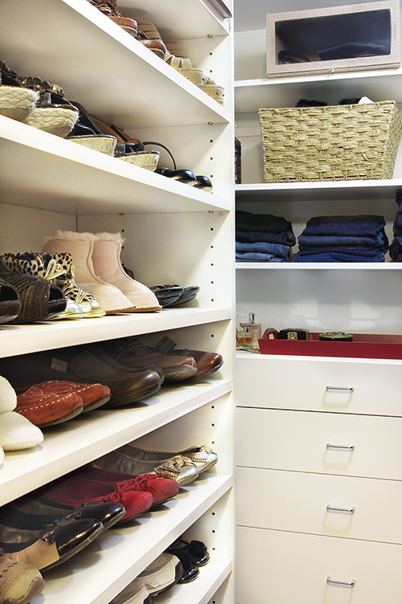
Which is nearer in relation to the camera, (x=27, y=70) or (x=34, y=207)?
(x=27, y=70)

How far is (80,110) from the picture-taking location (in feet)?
4.16

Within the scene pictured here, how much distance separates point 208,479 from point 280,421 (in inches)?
14.2

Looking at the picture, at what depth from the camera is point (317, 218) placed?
84.5 inches

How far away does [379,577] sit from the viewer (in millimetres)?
1826

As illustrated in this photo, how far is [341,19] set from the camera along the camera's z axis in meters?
1.96

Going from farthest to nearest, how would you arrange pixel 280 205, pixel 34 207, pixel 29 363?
pixel 280 205
pixel 34 207
pixel 29 363

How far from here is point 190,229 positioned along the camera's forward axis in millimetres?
1723

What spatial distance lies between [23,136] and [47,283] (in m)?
0.24

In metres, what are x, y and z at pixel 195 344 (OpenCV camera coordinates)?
(-0.02, 0.12, 1.76)

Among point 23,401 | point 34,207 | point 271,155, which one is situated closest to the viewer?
point 23,401

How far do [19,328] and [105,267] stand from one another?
1.74 ft

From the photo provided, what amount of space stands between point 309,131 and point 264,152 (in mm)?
170

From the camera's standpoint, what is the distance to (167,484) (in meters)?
1.20

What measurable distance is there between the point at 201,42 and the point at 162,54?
0.50 m

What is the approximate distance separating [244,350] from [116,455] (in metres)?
0.81

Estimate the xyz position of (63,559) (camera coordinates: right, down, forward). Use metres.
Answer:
(-0.20, 0.38, 0.87)

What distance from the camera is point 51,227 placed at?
5.09 ft

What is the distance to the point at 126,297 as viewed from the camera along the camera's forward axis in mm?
1292

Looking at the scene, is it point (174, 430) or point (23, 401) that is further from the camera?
point (174, 430)

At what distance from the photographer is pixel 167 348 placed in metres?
1.59

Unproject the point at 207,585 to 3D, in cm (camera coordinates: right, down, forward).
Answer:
(2, 72, 150)

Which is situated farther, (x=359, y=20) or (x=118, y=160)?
(x=359, y=20)
